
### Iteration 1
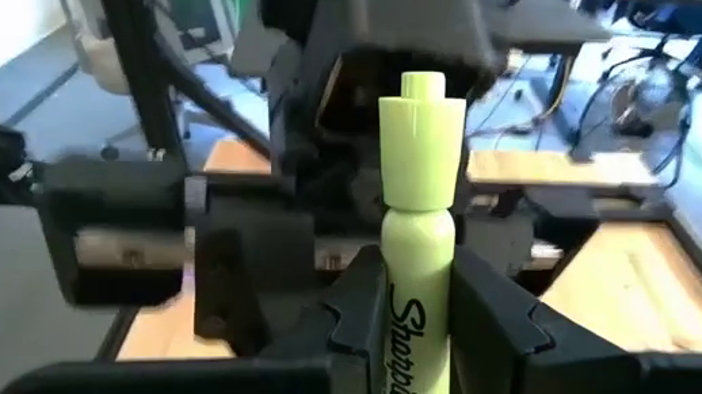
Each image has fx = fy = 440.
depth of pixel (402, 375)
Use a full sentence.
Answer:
The range from the camera to pixel (402, 375) is 0.096 metres.
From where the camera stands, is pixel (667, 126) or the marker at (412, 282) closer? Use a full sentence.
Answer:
Of the two, pixel (667, 126) and the marker at (412, 282), the one nearest the camera is the marker at (412, 282).
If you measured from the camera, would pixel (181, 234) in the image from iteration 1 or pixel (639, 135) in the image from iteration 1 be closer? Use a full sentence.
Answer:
Looking at pixel (181, 234) in the image from iteration 1 and pixel (639, 135) in the image from iteration 1, the camera sits closer to pixel (181, 234) in the image from iteration 1.

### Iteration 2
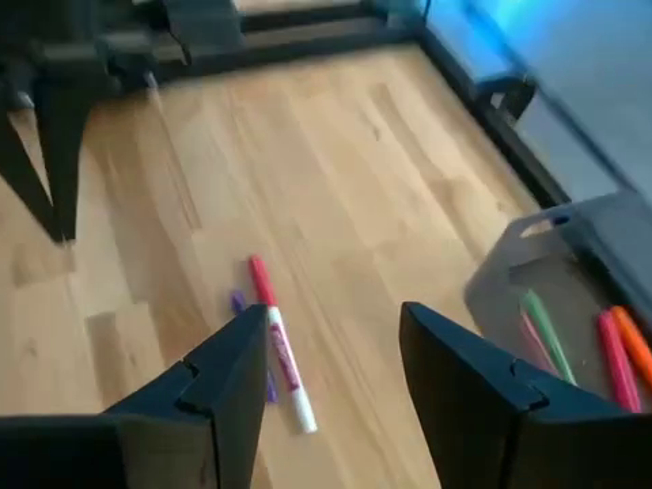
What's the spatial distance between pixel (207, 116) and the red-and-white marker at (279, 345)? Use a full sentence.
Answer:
In the real scene, pixel (207, 116) and the red-and-white marker at (279, 345) are separated by 0.240 metres, point to point.
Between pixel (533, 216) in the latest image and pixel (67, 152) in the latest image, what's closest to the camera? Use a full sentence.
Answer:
Comparing pixel (533, 216) in the latest image with pixel (67, 152) in the latest image, the nearer to the camera is pixel (67, 152) in the latest image.
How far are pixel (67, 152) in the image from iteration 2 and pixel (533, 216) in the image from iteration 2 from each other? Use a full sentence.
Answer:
Taking depth into account, pixel (67, 152) in the image from iteration 2 and pixel (533, 216) in the image from iteration 2 are 0.288 metres apart.
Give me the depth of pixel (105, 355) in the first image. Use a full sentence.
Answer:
The camera's distance to pixel (105, 355) in the first image comes out to 0.484 metres.
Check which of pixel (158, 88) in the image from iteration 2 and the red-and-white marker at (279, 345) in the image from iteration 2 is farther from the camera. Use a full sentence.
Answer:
Comparing how far pixel (158, 88) in the image from iteration 2 and the red-and-white marker at (279, 345) in the image from iteration 2 are from the camera, the farther is pixel (158, 88) in the image from iteration 2.
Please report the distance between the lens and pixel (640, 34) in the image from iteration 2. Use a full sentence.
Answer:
The distance between the lens and pixel (640, 34) in the image from iteration 2 is 2.437 metres.
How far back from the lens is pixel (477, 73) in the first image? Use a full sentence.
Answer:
Looking through the camera, pixel (477, 73) in the first image is about 0.119 metres away.
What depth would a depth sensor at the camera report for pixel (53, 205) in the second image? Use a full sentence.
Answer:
From the lens, pixel (53, 205) in the second image is about 0.189 metres away.
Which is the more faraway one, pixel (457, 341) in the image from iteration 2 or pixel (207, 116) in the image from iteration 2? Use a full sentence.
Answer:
Comparing pixel (207, 116) in the image from iteration 2 and pixel (457, 341) in the image from iteration 2, the more distant object is pixel (207, 116) in the image from iteration 2.
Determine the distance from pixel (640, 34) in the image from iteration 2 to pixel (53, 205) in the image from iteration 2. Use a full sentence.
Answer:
The direct distance between pixel (640, 34) in the image from iteration 2 and pixel (53, 205) in the image from iteration 2 works out to 3.082 metres.
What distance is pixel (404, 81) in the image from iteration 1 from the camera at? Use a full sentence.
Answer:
Measured from the camera, pixel (404, 81) in the image from iteration 1 is 0.090 metres away.
